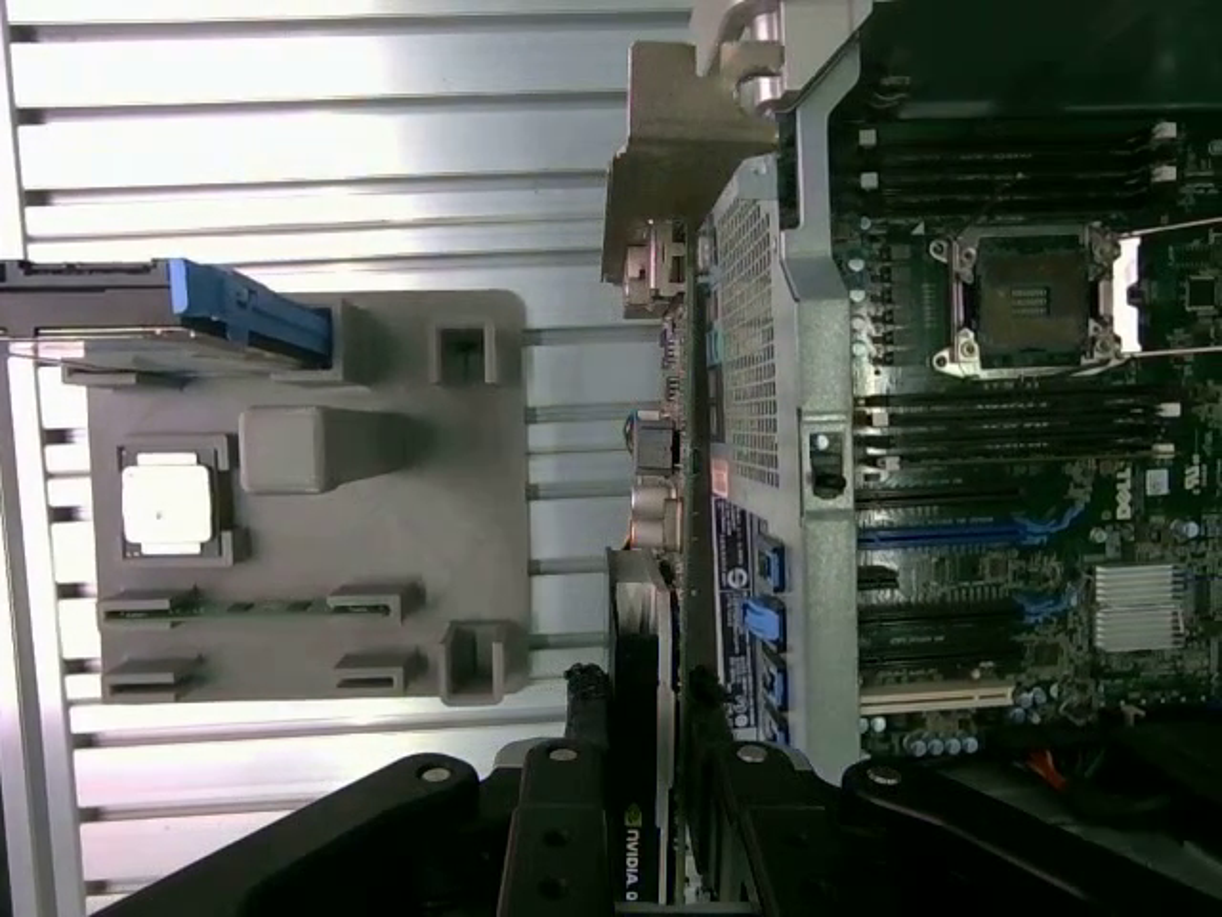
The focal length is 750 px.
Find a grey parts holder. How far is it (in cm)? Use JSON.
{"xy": [375, 581], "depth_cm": 38.5}
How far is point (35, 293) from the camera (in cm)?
22.6
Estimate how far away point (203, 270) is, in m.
0.223
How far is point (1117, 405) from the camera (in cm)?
37.9
